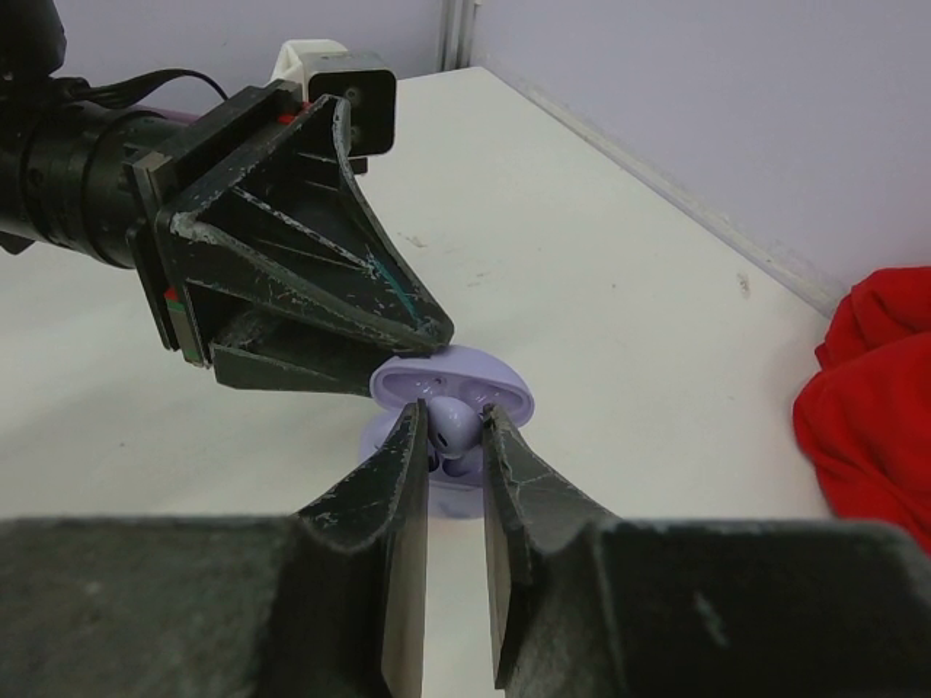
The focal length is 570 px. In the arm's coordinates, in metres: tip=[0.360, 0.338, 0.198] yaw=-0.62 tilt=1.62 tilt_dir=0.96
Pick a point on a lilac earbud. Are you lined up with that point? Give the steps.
Lilac earbud: at (454, 422)
Spot straight below the gripper: (455, 427)
Offset right in the picture ≈ 0.000 m
Offset up in the picture ≈ 0.002 m
Picture right, in the arm's axes = (cos(yaw), sin(yaw)) = (cos(-0.62), sin(-0.62)) = (0.814, -0.581)
Picture up, in the arm's axes = (-sin(yaw), cos(yaw)) = (0.581, 0.814)
Move = offset right × picture right + offset up × picture up = 0.000 × (0.814, -0.581) + 0.002 × (0.581, 0.814) = (0.001, 0.002) m
Target = tip + move = (0.360, 0.338) + (0.001, 0.002) = (0.361, 0.340) m
Distance to move = √(0.001² + 0.002²) = 0.002 m
Lined up (within 0.02 m)? 0.002 < 0.02, so yes
